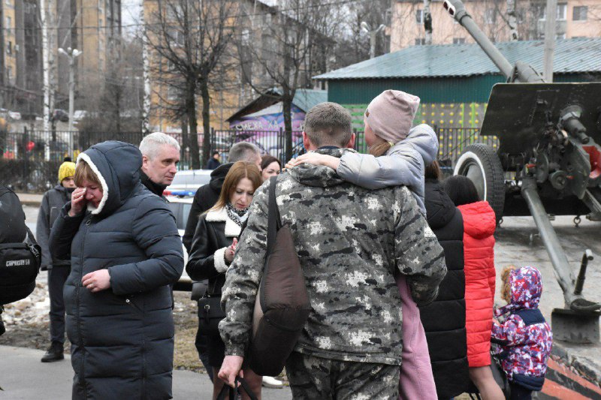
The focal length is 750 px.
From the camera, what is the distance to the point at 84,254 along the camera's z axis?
3.48 metres

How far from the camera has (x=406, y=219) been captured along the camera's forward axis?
2.77 m

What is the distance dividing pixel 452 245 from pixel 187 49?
2637 cm

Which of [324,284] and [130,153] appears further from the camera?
[130,153]

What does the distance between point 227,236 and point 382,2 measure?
43.1 m

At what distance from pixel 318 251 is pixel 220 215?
5.62 feet

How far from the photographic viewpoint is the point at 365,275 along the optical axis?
8.94 feet

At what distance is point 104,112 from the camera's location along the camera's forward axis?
4222cm

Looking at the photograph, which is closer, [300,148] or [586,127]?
[586,127]

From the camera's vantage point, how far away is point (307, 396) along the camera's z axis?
279 centimetres

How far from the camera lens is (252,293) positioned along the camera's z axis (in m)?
2.73

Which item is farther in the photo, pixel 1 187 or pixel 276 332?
pixel 1 187

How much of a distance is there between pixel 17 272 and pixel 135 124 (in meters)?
39.6

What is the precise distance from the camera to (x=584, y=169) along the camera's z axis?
909 cm

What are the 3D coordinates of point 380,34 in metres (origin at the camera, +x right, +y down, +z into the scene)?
(5.06, -10.49, 47.66)

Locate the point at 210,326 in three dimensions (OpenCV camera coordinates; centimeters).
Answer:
(-51, 72, 426)

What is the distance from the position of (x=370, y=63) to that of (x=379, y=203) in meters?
23.5

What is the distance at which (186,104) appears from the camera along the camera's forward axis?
102ft

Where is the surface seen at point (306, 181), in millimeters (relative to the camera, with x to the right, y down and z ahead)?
(21, -66, 2760)

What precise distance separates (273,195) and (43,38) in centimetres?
3466

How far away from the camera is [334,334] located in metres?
2.69

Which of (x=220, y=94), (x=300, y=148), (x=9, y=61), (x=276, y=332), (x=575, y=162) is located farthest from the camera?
(x=9, y=61)

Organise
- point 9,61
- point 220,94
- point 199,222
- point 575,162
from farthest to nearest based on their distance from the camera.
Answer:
point 9,61, point 220,94, point 575,162, point 199,222
